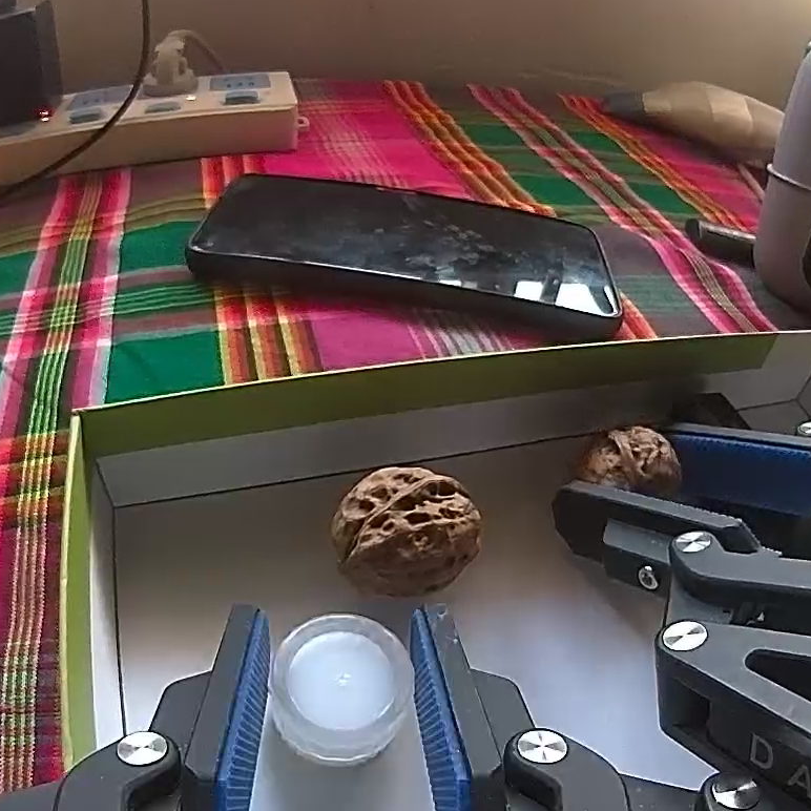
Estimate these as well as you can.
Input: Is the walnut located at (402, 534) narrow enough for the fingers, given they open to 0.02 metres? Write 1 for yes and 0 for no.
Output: 0
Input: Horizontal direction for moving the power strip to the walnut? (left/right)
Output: right
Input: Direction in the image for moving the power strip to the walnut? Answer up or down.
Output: down
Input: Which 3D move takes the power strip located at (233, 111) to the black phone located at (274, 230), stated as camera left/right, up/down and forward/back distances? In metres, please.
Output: 0.029 metres to the right; 0.090 metres down; 0.060 metres back
